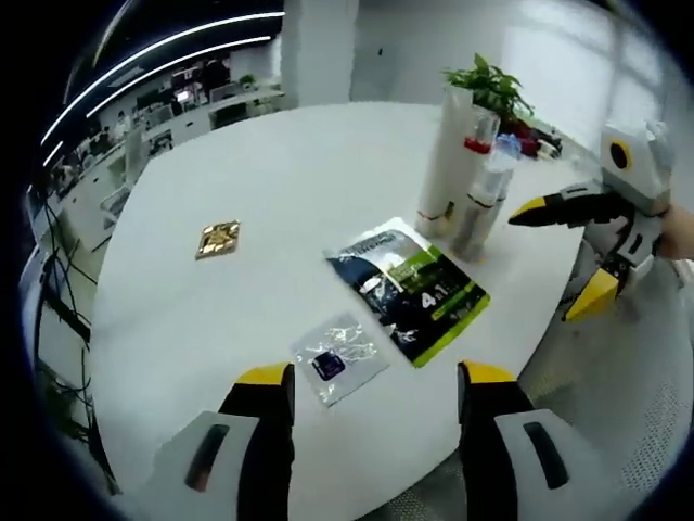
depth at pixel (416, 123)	0.733 metres
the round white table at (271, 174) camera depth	0.378 metres
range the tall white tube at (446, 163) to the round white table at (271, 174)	0.320 metres
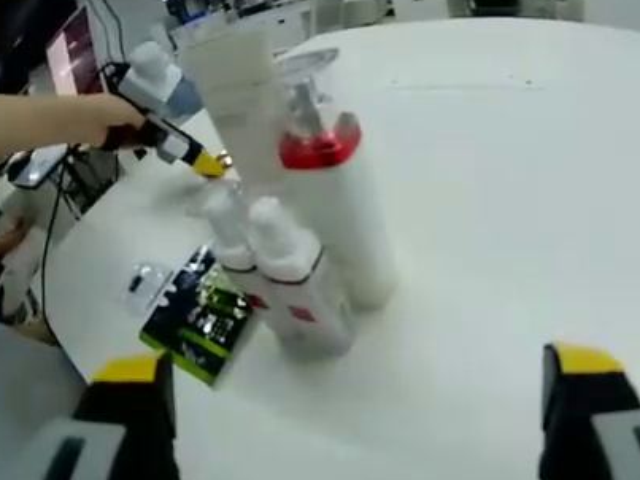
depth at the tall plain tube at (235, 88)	0.161 metres
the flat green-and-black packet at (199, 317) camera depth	0.267 metres
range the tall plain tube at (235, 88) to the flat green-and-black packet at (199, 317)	0.189 metres
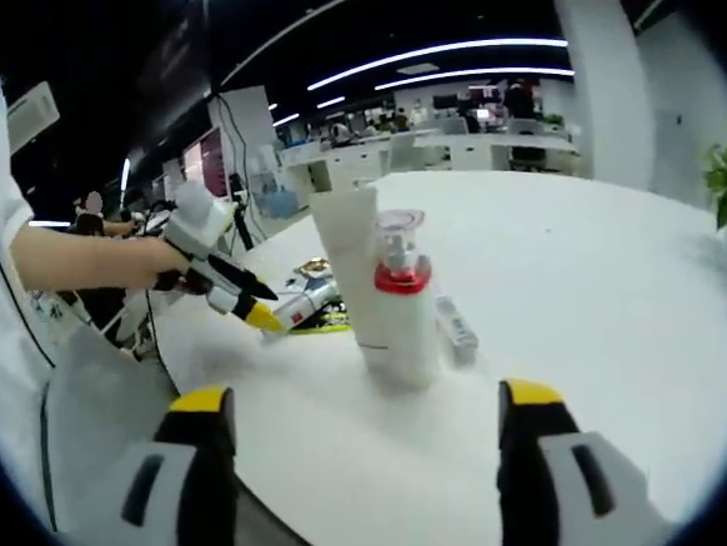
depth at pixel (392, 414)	0.218 metres
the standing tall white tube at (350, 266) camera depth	0.218 metres
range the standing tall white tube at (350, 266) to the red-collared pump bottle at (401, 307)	0.058 metres
